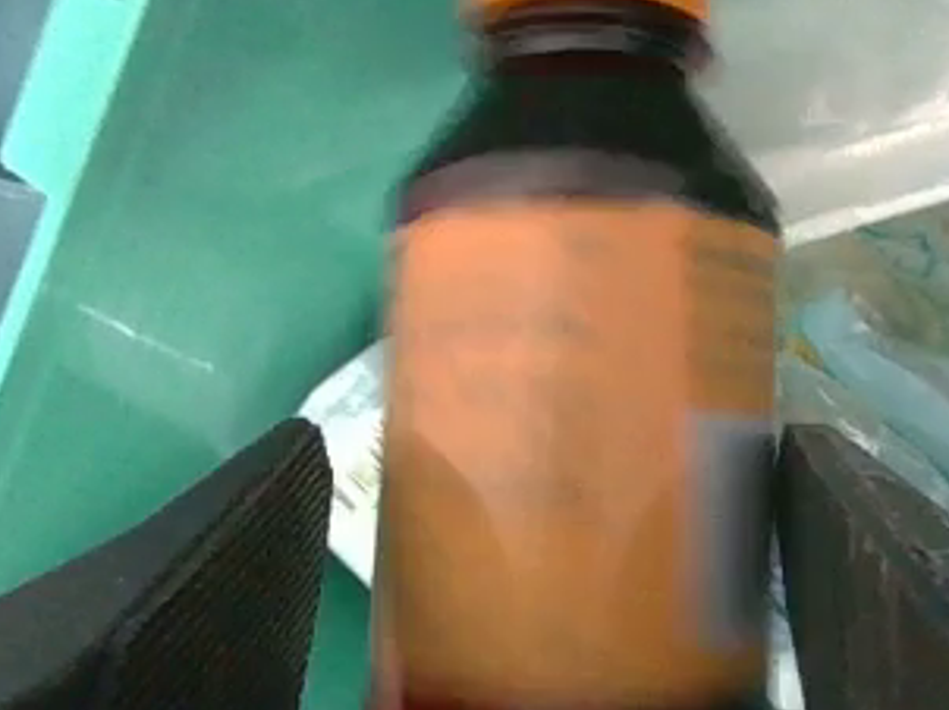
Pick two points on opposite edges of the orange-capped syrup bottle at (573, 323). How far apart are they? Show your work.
Physical size ≈ 3.8 cm
Opposite edges: (386, 320), (769, 328)
Size in the image = √((769 - 386)² + (328 - 320)²) = 383 px
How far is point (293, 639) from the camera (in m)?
0.133
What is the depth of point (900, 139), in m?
0.183
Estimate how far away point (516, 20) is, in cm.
14.0
